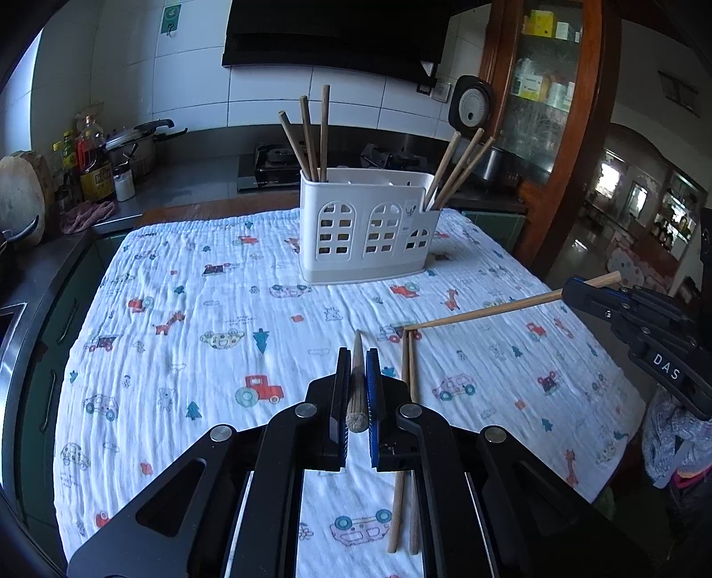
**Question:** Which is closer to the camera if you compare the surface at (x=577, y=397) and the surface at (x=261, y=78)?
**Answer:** the surface at (x=577, y=397)

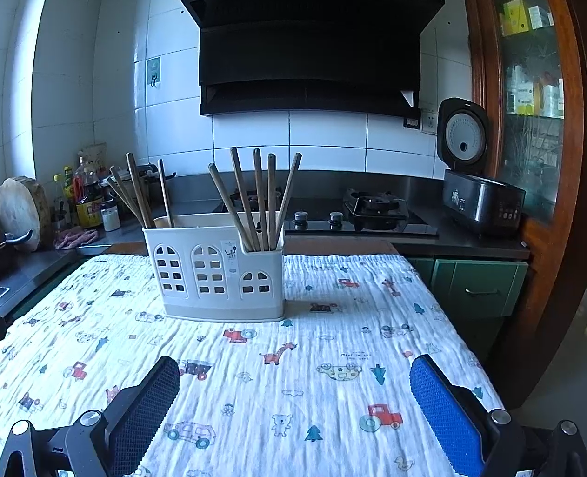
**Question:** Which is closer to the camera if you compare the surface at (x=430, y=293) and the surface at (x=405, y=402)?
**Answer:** the surface at (x=405, y=402)

